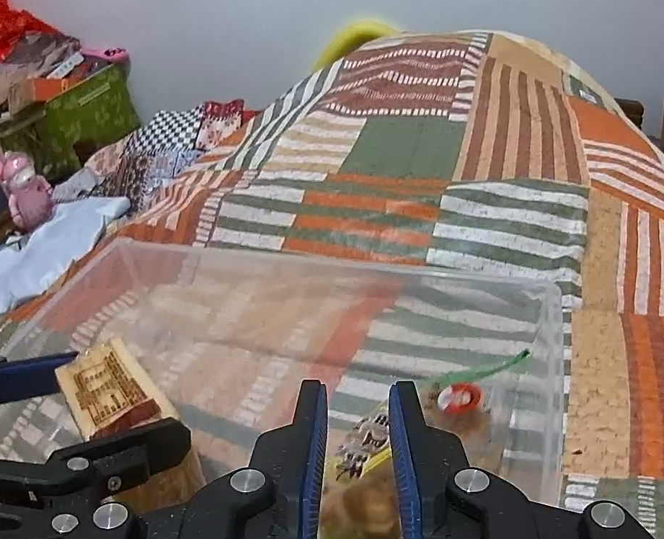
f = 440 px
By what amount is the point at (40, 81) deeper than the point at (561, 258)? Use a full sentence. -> Relative to the point at (561, 258), the point at (40, 81) is further back by 907 millimeters.
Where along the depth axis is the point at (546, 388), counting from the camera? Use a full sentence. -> The distance between the lens and the point at (546, 388) is 139 millimeters.
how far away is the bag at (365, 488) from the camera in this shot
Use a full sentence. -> The bag at (365, 488) lies at roughly 139 millimeters from the camera.
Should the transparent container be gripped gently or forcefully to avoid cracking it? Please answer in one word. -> Gently
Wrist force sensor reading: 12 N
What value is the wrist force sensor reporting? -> The wrist force sensor is reporting 12 N.
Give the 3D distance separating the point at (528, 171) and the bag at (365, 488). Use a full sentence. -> Measured in 3D, the distance from the point at (528, 171) to the bag at (365, 488) is 329 millimeters.
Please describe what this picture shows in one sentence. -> Black gripper jaws are positioned in front of a clear plastic container holding a few items, with a colourful patchwork-patterned fabric spread out behind it.
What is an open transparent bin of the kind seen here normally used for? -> Storing and organising items
